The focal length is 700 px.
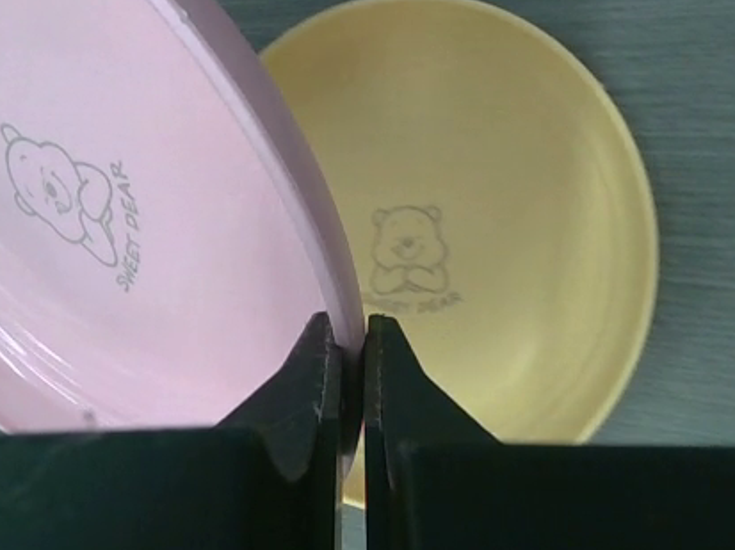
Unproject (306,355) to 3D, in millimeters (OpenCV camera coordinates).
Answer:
(-10, 13, 116)

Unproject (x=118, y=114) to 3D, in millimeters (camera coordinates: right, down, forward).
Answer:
(-55, -35, 153)

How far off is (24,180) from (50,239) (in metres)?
0.02

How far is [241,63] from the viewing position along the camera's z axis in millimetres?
104

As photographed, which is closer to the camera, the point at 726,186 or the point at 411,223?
the point at 726,186

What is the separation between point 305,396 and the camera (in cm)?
9.8

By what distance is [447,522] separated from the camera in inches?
1.52

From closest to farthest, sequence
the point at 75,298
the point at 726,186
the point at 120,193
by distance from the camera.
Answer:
the point at 120,193 → the point at 75,298 → the point at 726,186

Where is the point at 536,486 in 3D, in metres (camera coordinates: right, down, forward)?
(0.008, 0.010, 0.034)

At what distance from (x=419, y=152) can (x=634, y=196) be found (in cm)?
8.3

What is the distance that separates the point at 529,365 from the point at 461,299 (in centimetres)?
3.5

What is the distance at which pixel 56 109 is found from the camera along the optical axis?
16.4 centimetres

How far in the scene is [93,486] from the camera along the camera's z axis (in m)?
0.03

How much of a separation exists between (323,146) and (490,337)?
103 millimetres

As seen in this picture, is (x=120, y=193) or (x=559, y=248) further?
(x=559, y=248)

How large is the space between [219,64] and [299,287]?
6.2 centimetres

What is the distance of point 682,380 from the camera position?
0.24m

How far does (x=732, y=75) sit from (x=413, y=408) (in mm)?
199

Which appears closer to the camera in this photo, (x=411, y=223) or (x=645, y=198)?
(x=645, y=198)

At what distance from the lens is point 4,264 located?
0.709 feet

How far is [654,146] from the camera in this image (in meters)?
0.24

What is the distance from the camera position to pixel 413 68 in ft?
0.86

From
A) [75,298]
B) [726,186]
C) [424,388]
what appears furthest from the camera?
[726,186]
